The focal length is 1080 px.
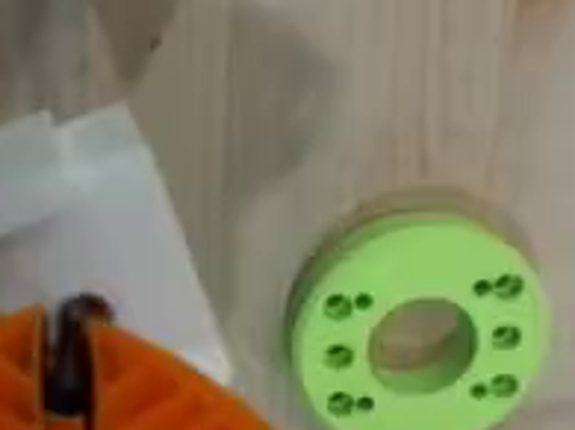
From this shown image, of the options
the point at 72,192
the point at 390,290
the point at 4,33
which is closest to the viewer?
the point at 72,192

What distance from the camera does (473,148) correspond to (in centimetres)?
38.9

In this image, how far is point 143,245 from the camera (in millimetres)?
193

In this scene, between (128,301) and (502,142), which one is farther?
(502,142)

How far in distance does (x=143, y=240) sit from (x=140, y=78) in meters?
0.173

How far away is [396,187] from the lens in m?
0.388

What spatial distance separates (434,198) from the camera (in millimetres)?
393

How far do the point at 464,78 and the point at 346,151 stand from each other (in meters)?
0.043

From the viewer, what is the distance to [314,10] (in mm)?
361

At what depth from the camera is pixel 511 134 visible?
0.390 m

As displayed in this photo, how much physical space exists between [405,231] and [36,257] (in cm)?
20.4

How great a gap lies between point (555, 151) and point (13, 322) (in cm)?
26.0

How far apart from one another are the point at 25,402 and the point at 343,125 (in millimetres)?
225

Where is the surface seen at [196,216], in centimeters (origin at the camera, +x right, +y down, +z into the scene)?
(-3.2, 0.0, 37.7)

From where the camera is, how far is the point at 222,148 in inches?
14.59

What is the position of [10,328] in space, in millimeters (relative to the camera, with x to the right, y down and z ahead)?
(-48, 20, 185)

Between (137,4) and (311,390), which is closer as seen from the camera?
(137,4)

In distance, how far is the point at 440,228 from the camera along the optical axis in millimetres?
377

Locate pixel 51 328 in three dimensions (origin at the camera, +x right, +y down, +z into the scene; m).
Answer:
(-0.043, 0.020, 0.193)

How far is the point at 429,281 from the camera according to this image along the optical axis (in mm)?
381

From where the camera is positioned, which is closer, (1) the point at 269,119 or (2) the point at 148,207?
(2) the point at 148,207

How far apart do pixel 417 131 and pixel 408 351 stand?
8.2 cm

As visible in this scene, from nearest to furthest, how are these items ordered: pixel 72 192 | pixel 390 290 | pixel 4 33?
pixel 72 192 → pixel 4 33 → pixel 390 290
